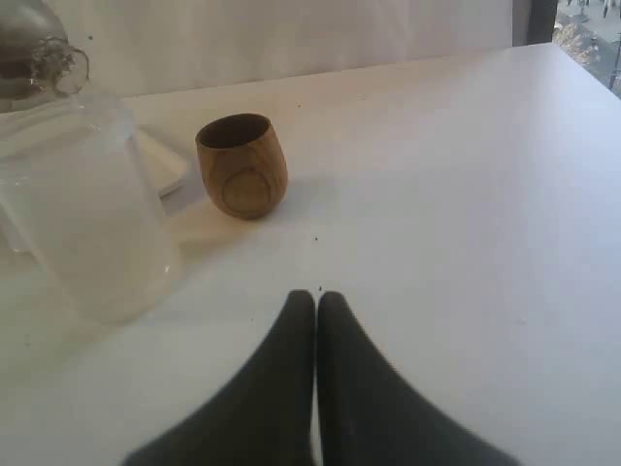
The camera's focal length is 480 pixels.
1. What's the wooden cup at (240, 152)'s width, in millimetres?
78
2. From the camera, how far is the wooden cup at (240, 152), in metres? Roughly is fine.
0.42
